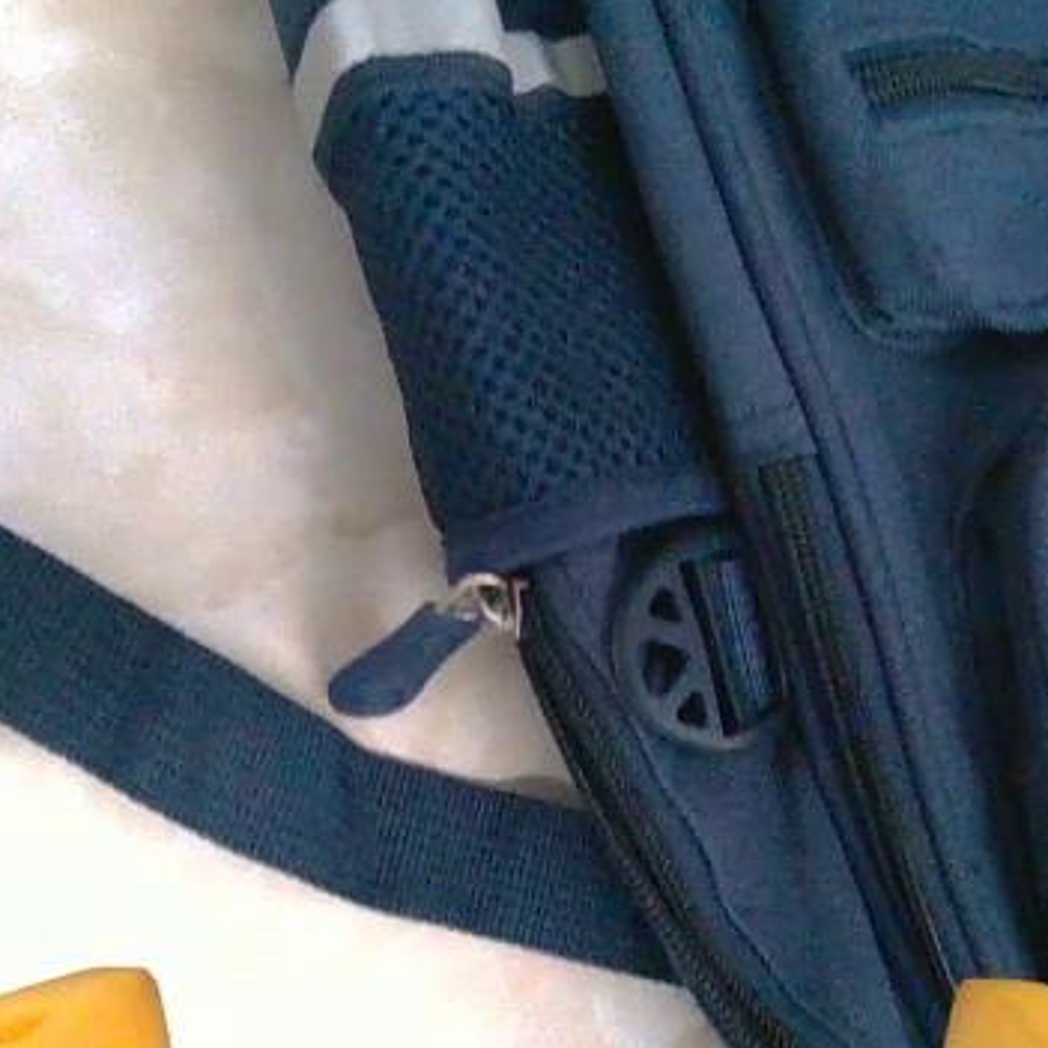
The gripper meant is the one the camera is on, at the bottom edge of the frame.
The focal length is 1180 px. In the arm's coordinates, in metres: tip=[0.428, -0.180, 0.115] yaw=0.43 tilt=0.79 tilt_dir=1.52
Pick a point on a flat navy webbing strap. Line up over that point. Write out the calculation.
Flat navy webbing strap: at (150, 733)
Going straight down, the gripper lands at: (286, 955)
Error right in the image ≈ -0.023 m
Error up in the image ≈ 0.032 m
Image right, in the arm's axes = (cos(yaw), sin(yaw)) = (cos(0.43), sin(0.43)) = (0.909, 0.417)
Image up, in the arm's axes = (-sin(yaw), cos(yaw)) = (-0.417, 0.909)
Move = error right × image right + error up × image up = -0.023 × (0.909, 0.417) + 0.032 × (-0.417, 0.909) = (-0.034, 0.019) m
Target = tip + move = (0.428, -0.180) + (-0.034, 0.019) = (0.394, -0.161) m
Length of the move = √((-0.034)² + 0.019²) = 0.039 m
Lined up before the move (within 0.02 m)? 0.039 ≥ 0.02, so no
